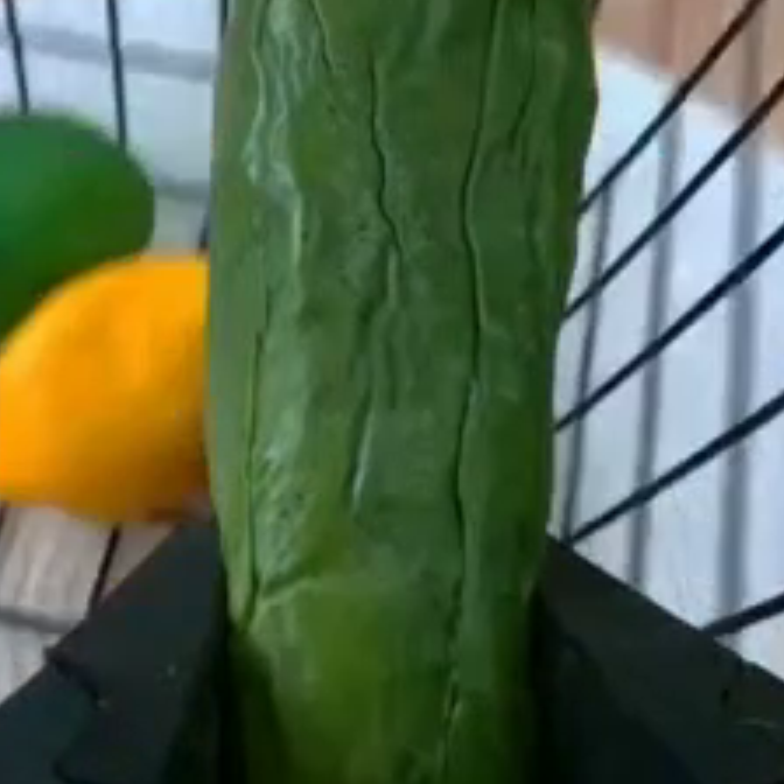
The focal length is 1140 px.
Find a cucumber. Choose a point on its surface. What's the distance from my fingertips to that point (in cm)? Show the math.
Where the fingertips would meet: at (379, 576), depth ≈ 11.0 cm
Cucumber: at (397, 295), depth ≈ 8.4 cm
Forward = object depth − fingertip depth = 8.4 − 11.0 = -2.6 cm
Right of the fingertips ≈ -0.1 cm
Down from the fingertips ≈ -2.5 cm
Distance = √(forward² + right² + down²) = √((-2.6)² + (-0.1)² + (-2.5)²) = 3.6 cm
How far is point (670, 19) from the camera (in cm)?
32.0
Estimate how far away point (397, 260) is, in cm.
8.4
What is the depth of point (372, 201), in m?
0.085
